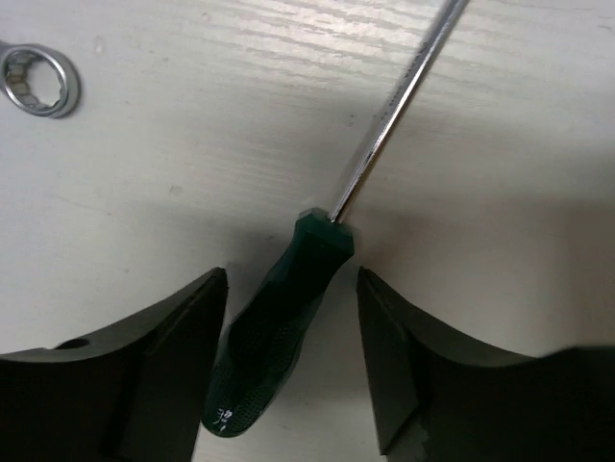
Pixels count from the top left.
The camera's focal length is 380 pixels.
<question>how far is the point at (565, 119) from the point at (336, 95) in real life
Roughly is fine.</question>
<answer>8 centimetres</answer>
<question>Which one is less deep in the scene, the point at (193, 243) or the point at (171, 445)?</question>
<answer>The point at (171, 445)</answer>
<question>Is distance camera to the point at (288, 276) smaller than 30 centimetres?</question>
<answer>Yes</answer>
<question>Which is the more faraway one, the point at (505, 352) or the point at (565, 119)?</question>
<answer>The point at (565, 119)</answer>
